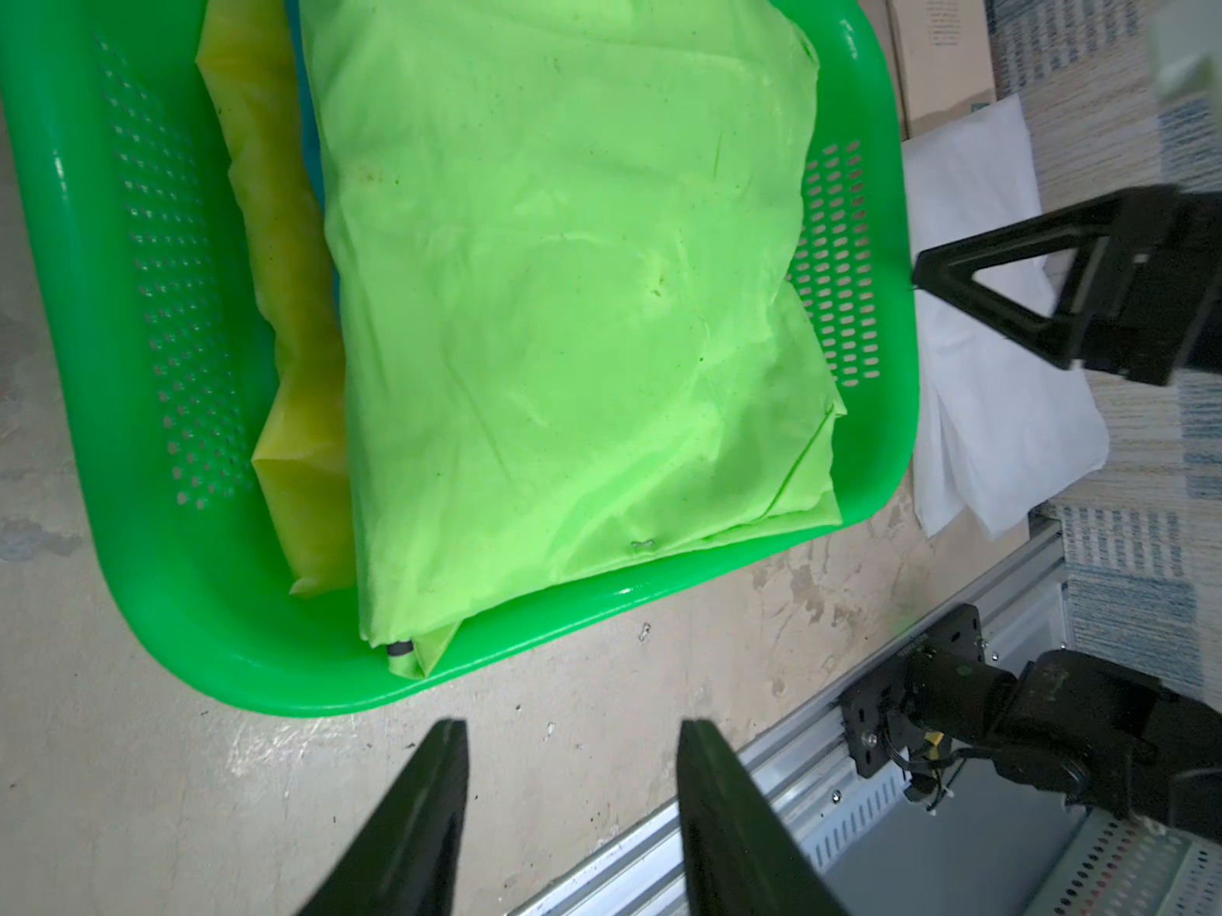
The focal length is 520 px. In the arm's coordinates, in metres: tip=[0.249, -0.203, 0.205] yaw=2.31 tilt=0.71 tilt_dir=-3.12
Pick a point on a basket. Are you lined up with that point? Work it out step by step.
Basket: pixel (69, 323)
Where the gripper would land if it went straight down: (459, 629)
Error right in the image ~ -0.097 m
Error up in the image ~ 0.082 m
Image right, in the arm's axes = (cos(yaw), sin(yaw)) = (cos(2.31), sin(2.31)) = (-0.674, 0.739)
Image up, in the arm's axes = (-sin(yaw), cos(yaw)) = (-0.739, -0.674)
Move = error right * image right + error up * image up = -0.097 * (-0.674, 0.739) + 0.082 * (-0.739, -0.674) = (0.005, -0.127) m
New position = tip + move = (0.249, -0.203) + (0.005, -0.127) = (0.254, -0.330) m
Distance to move = sqrt(0.005**2 + (-0.127)**2) = 0.127 m
Lined up (within 0.02 m)? 0.127 >= 0.02, so no
